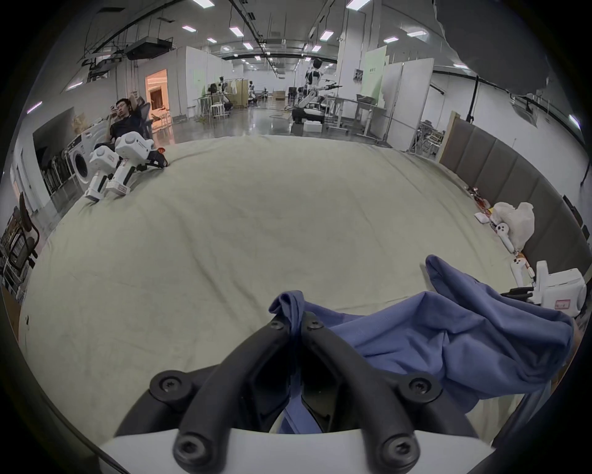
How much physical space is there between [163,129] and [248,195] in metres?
6.051

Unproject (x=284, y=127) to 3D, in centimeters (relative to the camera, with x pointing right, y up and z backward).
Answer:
(-23.3, 220.1, -305.7)

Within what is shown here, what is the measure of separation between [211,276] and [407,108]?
3296mm

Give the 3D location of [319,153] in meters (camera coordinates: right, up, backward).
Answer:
(0.082, 0.297, -0.573)

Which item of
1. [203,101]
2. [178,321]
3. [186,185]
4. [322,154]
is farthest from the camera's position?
[203,101]

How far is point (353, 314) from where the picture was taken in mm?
193

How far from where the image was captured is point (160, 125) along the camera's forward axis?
147.37 inches

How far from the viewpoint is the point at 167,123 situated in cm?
390.1

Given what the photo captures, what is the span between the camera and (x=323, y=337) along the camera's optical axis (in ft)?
0.245

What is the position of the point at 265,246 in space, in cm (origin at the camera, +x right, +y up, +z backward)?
(-4.6, -1.3, -25.9)

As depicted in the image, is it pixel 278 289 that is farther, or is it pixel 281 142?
pixel 281 142

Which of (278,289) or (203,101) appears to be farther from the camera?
(203,101)

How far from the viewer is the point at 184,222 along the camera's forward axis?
282mm

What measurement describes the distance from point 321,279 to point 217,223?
0.197 m

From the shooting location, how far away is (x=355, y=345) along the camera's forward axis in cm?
13.6

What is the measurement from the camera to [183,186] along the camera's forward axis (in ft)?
1.222

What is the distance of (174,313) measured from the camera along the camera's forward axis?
0.169 meters

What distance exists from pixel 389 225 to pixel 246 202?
29.3 cm

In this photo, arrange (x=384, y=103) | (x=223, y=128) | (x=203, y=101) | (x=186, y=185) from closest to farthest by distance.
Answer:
1. (x=186, y=185)
2. (x=384, y=103)
3. (x=223, y=128)
4. (x=203, y=101)

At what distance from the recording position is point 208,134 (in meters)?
2.756

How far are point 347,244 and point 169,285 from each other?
275mm

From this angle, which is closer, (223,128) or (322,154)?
(322,154)

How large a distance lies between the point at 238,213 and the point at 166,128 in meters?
6.077
